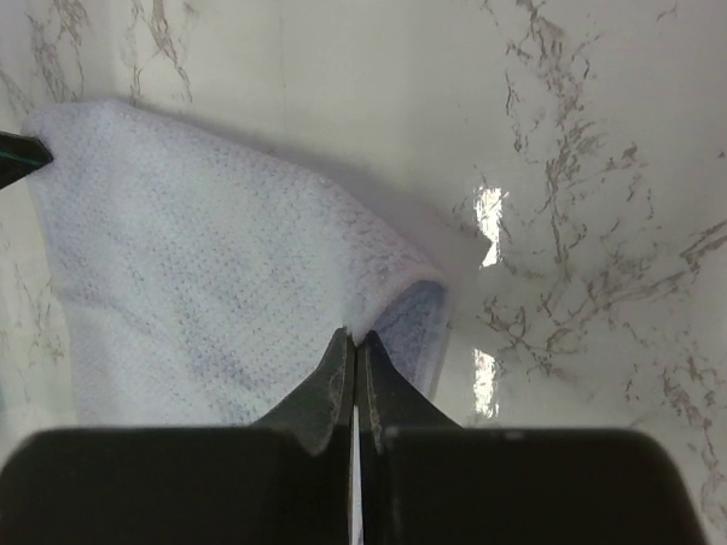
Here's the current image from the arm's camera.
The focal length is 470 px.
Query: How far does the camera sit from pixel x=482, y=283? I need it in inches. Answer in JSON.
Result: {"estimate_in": 5.8}
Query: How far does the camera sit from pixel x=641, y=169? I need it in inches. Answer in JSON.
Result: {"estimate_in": 4.6}
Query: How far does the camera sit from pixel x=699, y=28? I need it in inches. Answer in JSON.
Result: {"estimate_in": 4.1}
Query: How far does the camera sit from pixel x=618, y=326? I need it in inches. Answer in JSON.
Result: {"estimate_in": 5.0}
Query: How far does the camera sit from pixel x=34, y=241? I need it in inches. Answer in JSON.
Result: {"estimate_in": 12.9}
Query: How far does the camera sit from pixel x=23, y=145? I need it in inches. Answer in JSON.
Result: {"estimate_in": 9.0}
